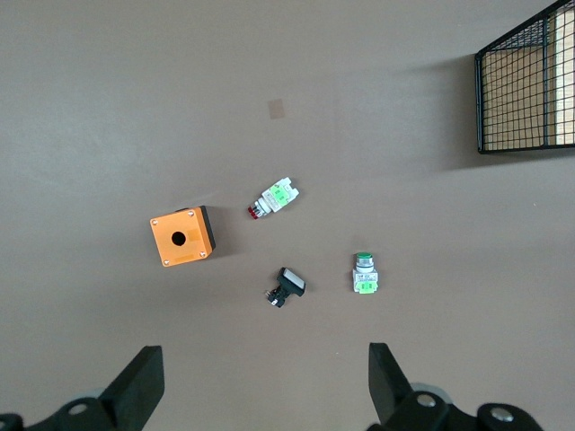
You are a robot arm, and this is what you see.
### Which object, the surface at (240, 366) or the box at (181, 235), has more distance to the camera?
The surface at (240, 366).

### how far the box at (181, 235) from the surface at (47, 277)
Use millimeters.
~276 millimeters.

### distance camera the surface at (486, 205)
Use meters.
~0.571 meters.

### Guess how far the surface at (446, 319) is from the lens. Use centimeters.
~60.3 centimeters.

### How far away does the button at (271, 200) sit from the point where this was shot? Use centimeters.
~54.9 centimeters.

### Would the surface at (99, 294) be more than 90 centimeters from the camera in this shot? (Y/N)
N.

